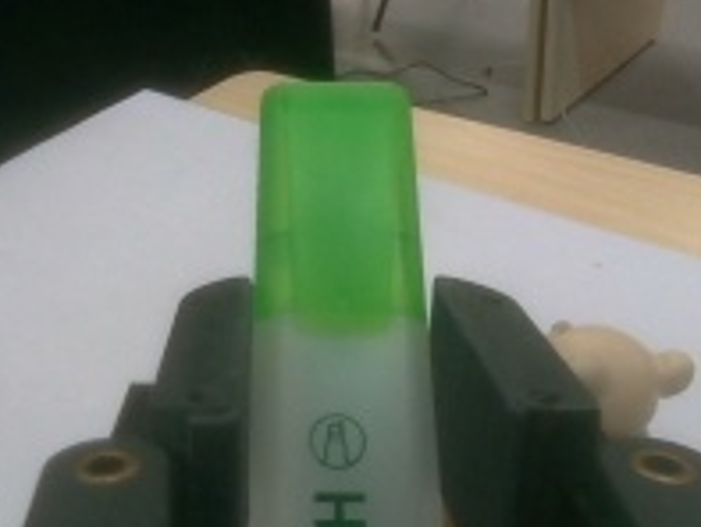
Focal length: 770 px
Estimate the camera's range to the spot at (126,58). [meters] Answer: Approx. 1.010 meters
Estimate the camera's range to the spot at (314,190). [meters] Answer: Approx. 0.092 meters
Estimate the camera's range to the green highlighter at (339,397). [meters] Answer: Approx. 0.083 meters
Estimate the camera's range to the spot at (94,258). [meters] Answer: Approx. 0.373 meters
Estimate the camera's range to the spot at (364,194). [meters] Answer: Approx. 0.092 meters
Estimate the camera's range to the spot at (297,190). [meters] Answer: Approx. 0.092 meters
